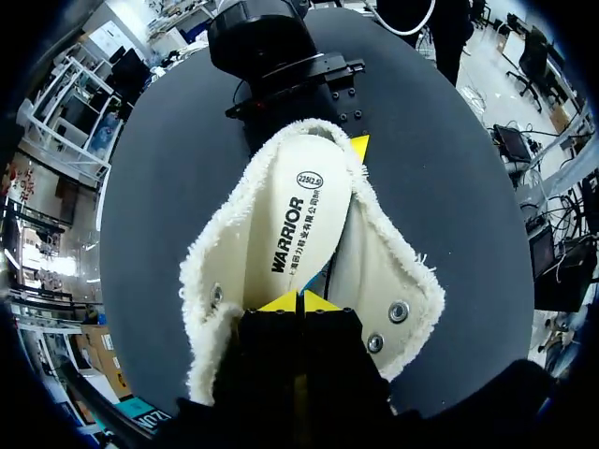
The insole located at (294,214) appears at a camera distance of 4.5 in.
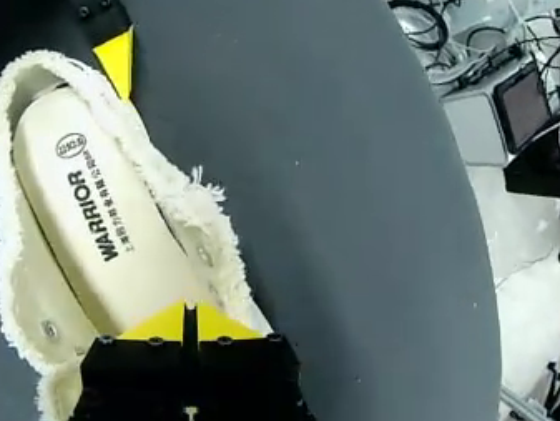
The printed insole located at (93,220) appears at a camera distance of 6.2 in.
